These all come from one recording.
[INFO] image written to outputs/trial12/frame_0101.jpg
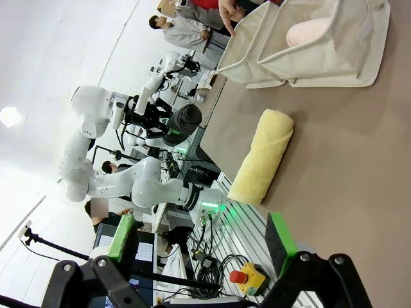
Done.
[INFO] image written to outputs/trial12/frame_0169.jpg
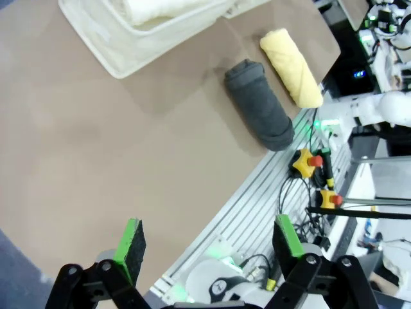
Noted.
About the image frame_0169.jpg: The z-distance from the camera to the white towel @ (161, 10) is 14.6 in.
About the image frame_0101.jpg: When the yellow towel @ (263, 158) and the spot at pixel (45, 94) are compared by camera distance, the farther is the spot at pixel (45, 94).
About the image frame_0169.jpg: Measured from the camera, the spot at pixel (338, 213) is 25.9 in away.
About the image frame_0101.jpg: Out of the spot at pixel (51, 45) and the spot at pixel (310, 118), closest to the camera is the spot at pixel (310, 118).
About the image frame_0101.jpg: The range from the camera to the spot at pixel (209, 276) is 34.4 in.
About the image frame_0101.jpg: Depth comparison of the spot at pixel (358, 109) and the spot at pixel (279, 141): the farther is the spot at pixel (279, 141).
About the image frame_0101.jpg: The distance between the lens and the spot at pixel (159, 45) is 168.9 in.
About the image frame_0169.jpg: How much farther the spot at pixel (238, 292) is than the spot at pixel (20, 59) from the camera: 6.5 in.
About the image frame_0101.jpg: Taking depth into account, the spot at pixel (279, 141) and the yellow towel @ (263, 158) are 1.9 in apart.
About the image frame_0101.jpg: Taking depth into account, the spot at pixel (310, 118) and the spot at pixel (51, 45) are 199.4 in apart.
